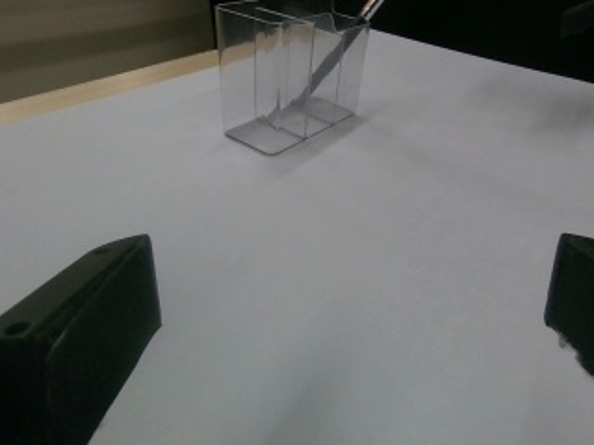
Q1. Locate the holder with one point.
A1. (290,78)

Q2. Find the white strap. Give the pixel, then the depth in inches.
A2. I don't see any white strap in this image.

